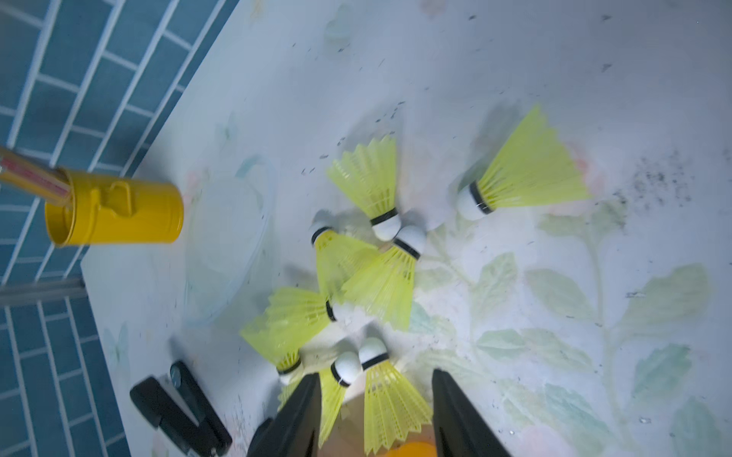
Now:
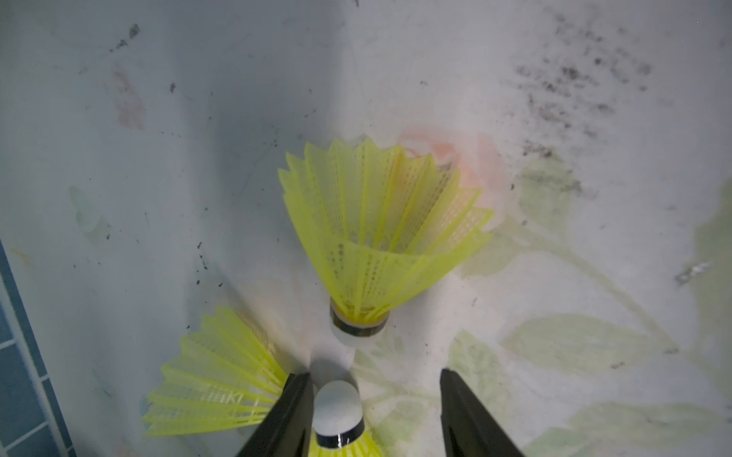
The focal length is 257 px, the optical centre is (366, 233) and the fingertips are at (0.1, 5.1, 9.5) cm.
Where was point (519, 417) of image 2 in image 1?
[499, 314]
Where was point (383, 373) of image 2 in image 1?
[446, 246]
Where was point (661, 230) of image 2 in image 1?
[639, 268]
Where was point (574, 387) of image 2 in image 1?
[541, 315]
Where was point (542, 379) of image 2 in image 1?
[529, 302]
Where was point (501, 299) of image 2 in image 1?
[545, 250]
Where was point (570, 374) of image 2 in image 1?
[545, 307]
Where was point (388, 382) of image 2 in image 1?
[444, 252]
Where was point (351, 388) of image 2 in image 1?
[423, 238]
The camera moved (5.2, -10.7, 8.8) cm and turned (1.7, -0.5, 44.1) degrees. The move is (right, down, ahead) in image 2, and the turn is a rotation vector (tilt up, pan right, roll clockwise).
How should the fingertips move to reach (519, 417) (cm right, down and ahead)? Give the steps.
In image 1: (499, 314)
Lens distortion: small
Corrected for the turn = (499, 314) rotated by (-1.7, 0.5, -44.1) degrees = (524, 204)
Disparity in y = 204 - 417 = -213 px
Pixels from centre = 204 - 233 = -29 px
Depth = (focal length · move down - pixels from centre · move ahead) / disparity = (257 · (-10.7) - (-29) · 8.8) / (-213) = (-2749.9 - (-255.2)) / (-213) = -2494.7 / (-213) = 11.7 cm
Right of the camera ≈ 6.9 cm
Down from the camera ≈ 7.8 cm
Offset = (right, down, depth) - fingertips = (6.9, 7.8, 11.7) - (0.1, 5.1, 9.5) = (6.8, 2.7, 2.2) cm
Between the fingers? no
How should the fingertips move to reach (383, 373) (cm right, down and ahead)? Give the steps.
In image 1: (446, 246)
Lens distortion: small
Corrected for the turn = (446, 246) rotated by (-1.7, 0.5, -44.1) degrees = (437, 193)
Disparity in y = 193 - 373 = -180 px
Pixels from centre = 193 - 233 = -40 px
Depth = (focal length · move down - pixels from centre · move ahead) / disparity = (257 · (-10.7) - (-40) · 8.8) / (-180) = (-2749.9 - (-352)) / (-180) = -2397.9 / (-180) = 13.3 cm
Right of the camera ≈ 0.9 cm
Down from the camera ≈ 6.8 cm
Offset = (right, down, depth) - fingertips = (0.9, 6.8, 13.3) - (0.1, 5.1, 9.5) = (0.8, 1.7, 3.8) cm
Between the fingers? no
